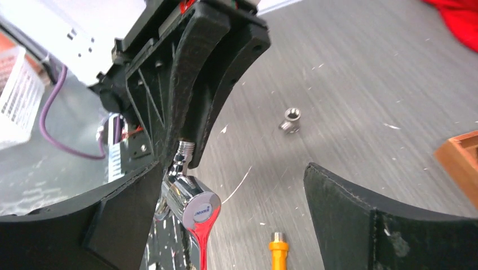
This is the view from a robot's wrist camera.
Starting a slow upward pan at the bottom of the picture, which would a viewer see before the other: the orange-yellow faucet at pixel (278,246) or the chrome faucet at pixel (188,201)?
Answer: the orange-yellow faucet
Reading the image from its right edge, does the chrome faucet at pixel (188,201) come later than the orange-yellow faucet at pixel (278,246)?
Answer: yes
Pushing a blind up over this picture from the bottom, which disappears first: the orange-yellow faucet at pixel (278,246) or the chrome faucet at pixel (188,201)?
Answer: the orange-yellow faucet
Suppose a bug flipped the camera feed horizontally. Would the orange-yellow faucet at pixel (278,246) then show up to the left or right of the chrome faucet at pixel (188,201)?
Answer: left
